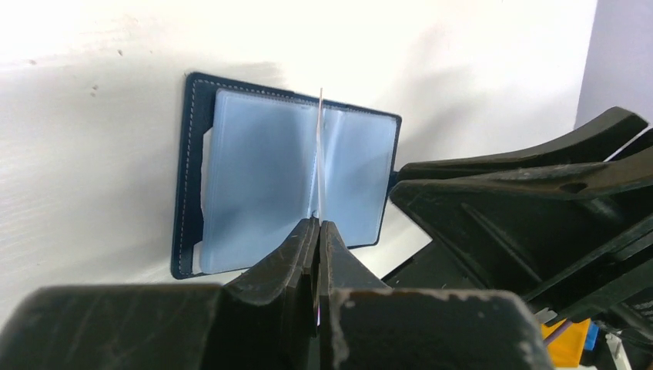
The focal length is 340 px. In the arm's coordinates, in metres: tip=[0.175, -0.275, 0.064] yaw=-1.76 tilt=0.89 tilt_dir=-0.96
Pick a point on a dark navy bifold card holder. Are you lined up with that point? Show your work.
Dark navy bifold card holder: at (250, 148)
Going straight down, the gripper lands at: (263, 197)
Offset right in the image ≈ -0.006 m
Offset up in the image ≈ 0.028 m
Image right, in the arm's axes = (cos(yaw), sin(yaw)) = (cos(-1.76), sin(-1.76)) = (-0.188, -0.982)
Image up, in the arm's axes = (-sin(yaw), cos(yaw)) = (0.982, -0.188)
Move = offset right × image right + offset up × image up = -0.006 × (-0.188, -0.982) + 0.028 × (0.982, -0.188) = (0.029, 0.001) m
Goal = tip + move = (0.175, -0.275) + (0.029, 0.001) = (0.204, -0.274) m
Length of the move = √(0.029² + 0.001²) = 0.029 m
Lined up (within 0.02 m)? 0.029 ≥ 0.02, so no
